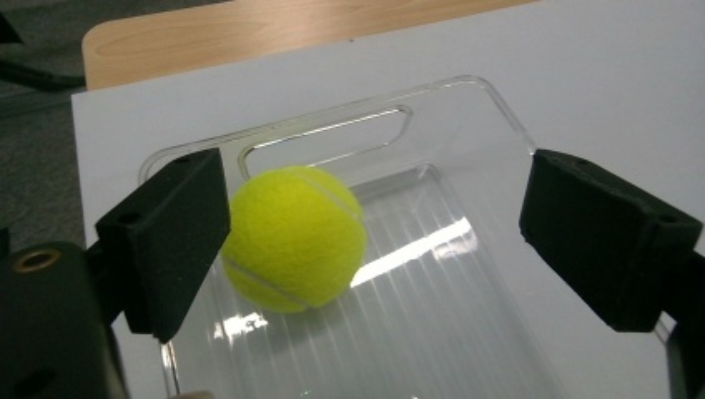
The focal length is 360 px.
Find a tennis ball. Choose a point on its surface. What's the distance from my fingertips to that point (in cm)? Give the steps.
Where the fingertips would meet: at (368, 184), depth: about 10.8 cm
Tennis ball: at (291, 251), depth: about 14.0 cm
Forward = object depth - fingertip depth = 14.0 - 10.8 = 3.2 cm
Right of the fingertips: about -2.8 cm
Down from the fingertips: about 2.5 cm
Total distance = sqrt(forward^2 + right^2 + down^2) = sqrt(3.2^2 + (-2.8)^2 + 2.5^2) = 4.9 cm
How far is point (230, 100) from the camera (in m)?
0.249
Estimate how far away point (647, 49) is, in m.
0.314
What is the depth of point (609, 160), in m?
0.254
